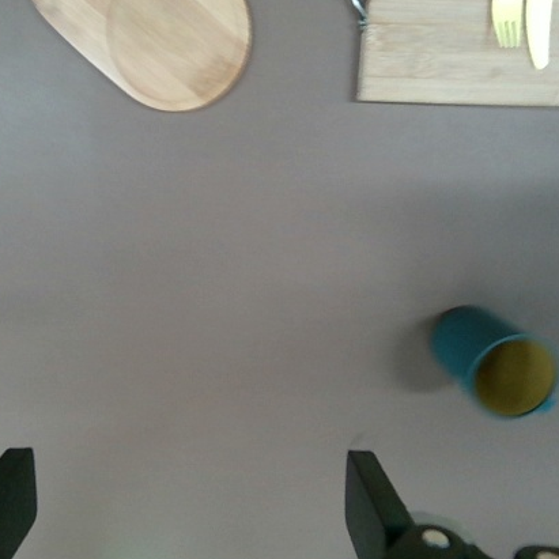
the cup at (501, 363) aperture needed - 7.6 cm
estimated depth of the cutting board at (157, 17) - 47.5 cm
